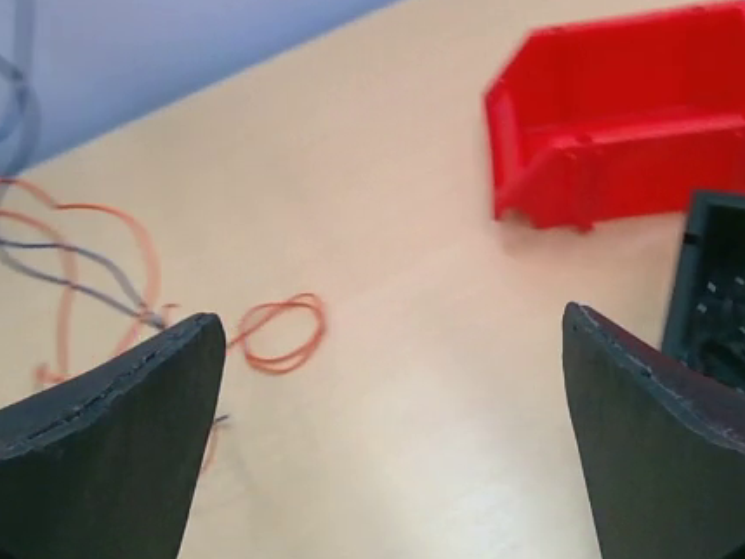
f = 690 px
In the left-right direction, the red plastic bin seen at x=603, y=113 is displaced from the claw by 5.6 in right.
